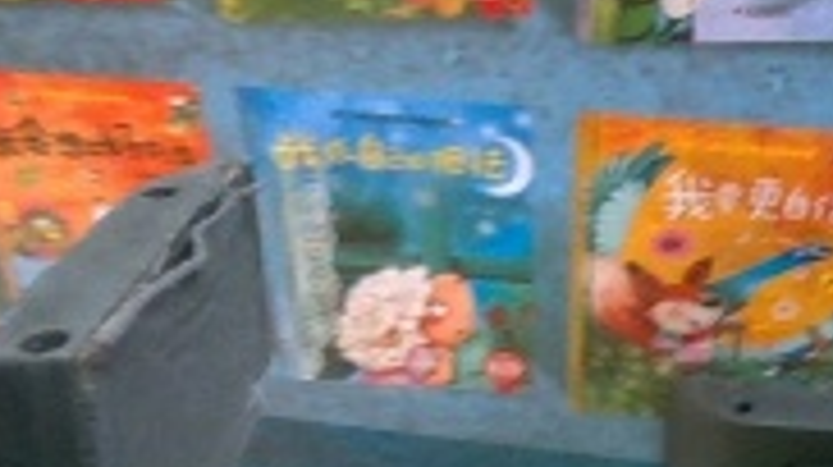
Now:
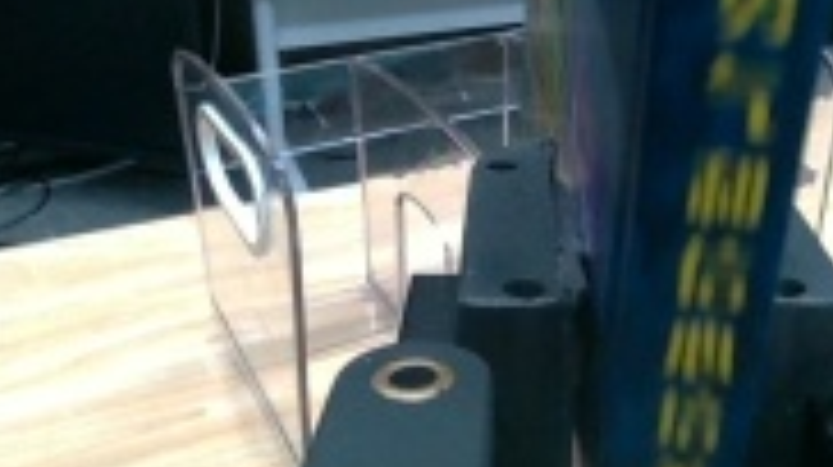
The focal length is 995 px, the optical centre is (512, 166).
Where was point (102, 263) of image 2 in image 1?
out of view
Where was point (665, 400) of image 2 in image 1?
moved
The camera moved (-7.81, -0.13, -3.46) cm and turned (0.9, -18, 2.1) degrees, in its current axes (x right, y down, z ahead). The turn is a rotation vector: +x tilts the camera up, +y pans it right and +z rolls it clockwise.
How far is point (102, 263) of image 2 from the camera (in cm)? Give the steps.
In image 1: out of view, so can't triangulate
Estimated depth ≈ 52.4 cm
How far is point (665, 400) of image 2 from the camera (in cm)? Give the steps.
In image 1: it moved, so can't triangulate
Estimated depth ≈ 6.7 cm
